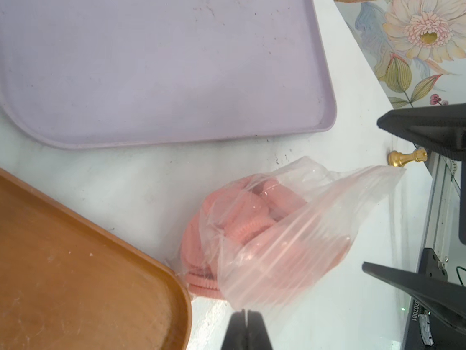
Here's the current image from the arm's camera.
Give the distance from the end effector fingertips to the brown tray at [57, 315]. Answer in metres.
0.120 m.

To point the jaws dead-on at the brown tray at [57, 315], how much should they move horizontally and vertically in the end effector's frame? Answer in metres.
Left by 0.103 m, down by 0.046 m.

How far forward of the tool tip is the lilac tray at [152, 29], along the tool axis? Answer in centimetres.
17.6 cm.

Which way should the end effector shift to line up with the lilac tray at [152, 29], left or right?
Left.

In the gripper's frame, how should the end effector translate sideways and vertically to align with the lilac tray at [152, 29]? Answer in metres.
Left by 0.073 m, up by 0.081 m.

